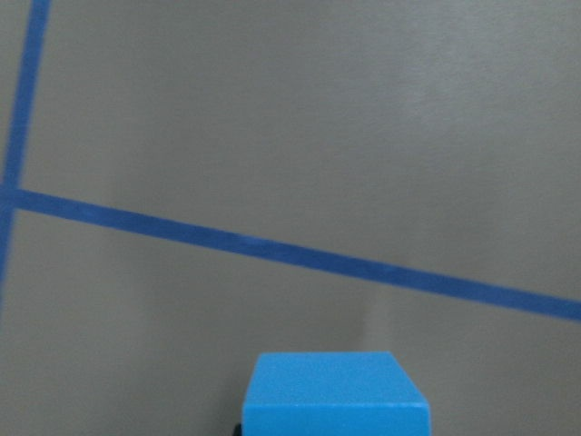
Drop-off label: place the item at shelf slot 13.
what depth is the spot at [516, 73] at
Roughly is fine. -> The spot at [516, 73] sits about 21 centimetres away.
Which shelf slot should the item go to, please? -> Shelf slot 13.
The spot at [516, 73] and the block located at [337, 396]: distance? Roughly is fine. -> Straight line: 18 centimetres.
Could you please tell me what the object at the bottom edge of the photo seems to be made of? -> It seems to be made of smooth plastic, though it could be another material with a similar finish.
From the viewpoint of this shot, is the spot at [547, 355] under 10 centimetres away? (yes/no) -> No.
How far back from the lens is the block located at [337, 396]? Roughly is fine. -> Around 12 centimetres.
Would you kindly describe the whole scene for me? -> The photo shows a plain greyish surface marked with blue lines, one running across the view and another along the left side. A bright blue, block-like object sits at the bottom edge, partly cut off by the frame. The rest of the surface looks empty.
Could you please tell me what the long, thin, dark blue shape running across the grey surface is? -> It looks like a blue line marked on the surface, perhaps tape or paint.
